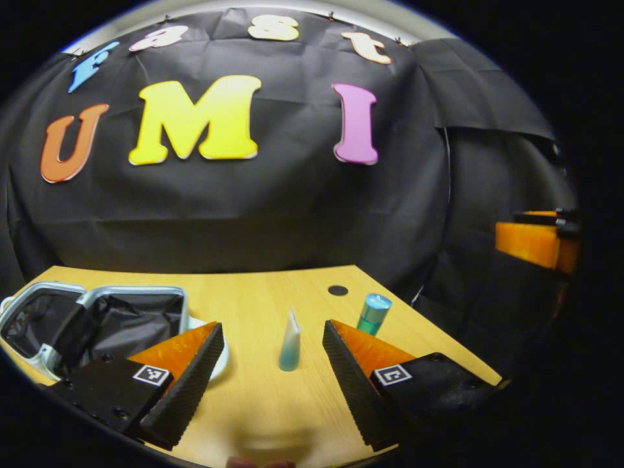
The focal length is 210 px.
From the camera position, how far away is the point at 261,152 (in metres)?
0.469

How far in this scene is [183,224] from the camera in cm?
44.7

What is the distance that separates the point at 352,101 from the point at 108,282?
947 mm

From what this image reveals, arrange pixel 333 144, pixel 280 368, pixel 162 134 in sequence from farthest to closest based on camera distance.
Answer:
pixel 333 144, pixel 162 134, pixel 280 368

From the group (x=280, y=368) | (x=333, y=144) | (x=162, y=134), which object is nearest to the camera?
(x=280, y=368)

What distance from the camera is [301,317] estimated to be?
402 mm

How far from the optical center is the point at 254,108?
0.428 metres

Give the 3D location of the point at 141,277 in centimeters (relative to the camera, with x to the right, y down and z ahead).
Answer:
(-47.5, 14.2, 42.2)

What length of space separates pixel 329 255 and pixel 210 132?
511 millimetres

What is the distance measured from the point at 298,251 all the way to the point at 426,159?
597mm

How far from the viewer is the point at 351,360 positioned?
93 millimetres

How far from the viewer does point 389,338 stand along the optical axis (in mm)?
346

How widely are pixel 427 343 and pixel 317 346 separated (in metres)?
0.237

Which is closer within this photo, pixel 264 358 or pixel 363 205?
pixel 264 358

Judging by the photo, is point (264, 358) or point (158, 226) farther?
point (158, 226)

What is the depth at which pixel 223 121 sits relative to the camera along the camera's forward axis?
1.354 ft

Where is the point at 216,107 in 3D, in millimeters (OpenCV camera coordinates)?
(-229, -375, 393)

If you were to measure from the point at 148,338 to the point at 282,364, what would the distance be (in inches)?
9.10

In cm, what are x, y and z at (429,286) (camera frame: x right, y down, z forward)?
(47.2, 22.5, 69.1)

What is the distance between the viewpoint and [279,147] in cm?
47.9

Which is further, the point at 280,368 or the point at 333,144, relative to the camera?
the point at 333,144

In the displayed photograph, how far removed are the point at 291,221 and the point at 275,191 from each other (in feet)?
0.329

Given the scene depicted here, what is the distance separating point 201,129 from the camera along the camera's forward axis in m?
0.398
